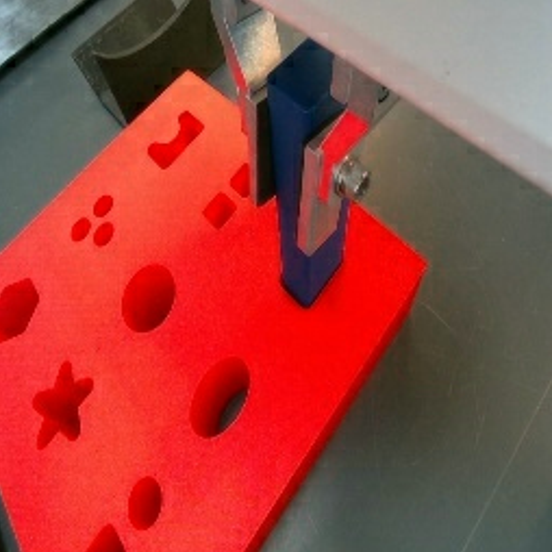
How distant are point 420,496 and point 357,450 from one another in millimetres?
39

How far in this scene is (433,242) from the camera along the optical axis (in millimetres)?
255

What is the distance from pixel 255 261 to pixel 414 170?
0.157 metres

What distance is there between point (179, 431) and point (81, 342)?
0.262 ft

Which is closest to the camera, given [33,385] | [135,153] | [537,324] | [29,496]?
[29,496]

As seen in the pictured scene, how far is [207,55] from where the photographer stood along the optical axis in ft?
1.188

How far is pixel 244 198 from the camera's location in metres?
0.230

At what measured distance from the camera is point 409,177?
0.280 metres

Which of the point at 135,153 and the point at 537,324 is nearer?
the point at 537,324

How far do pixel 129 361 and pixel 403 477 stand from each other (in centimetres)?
16.9

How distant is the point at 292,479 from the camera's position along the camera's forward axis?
168 mm

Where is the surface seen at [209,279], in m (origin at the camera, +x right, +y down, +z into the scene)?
(-0.041, 0.001, 0.210)

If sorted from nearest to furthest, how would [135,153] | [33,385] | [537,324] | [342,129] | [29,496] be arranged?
[342,129]
[29,496]
[33,385]
[537,324]
[135,153]

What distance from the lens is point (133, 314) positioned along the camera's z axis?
219mm

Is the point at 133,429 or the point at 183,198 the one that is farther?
the point at 183,198

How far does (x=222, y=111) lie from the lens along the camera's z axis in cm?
26.4

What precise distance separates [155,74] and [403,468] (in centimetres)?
32.7

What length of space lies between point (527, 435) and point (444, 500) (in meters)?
0.058

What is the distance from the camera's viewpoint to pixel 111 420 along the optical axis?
184 millimetres

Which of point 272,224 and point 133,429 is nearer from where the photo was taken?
point 133,429

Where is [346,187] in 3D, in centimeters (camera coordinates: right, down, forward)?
(2.2, -2.1, 10.9)

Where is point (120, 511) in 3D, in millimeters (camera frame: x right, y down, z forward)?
(-78, 88, 166)

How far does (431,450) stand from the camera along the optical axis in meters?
0.203
